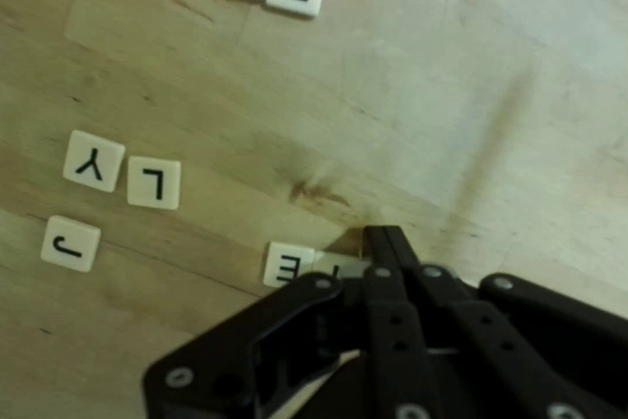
width of the tile @ [71, 236] in scene	0.020 m
the tile @ [71, 236] camera depth	0.165 m
